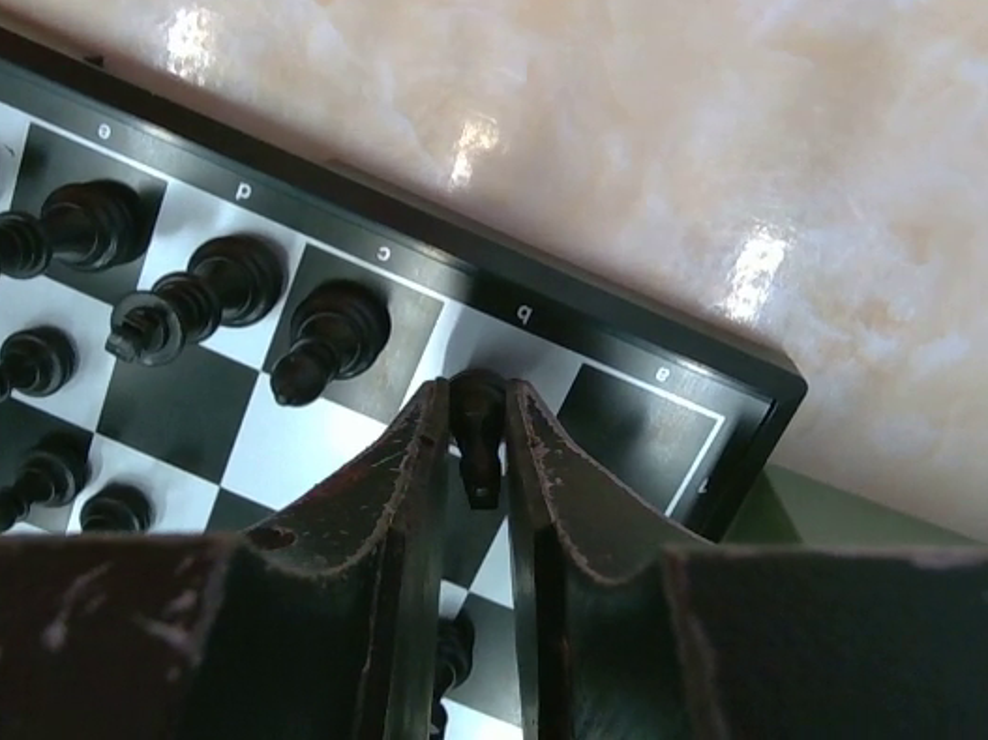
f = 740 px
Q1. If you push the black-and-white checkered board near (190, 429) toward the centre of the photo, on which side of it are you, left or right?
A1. Left.

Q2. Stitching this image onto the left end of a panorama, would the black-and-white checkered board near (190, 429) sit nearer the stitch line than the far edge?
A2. No.

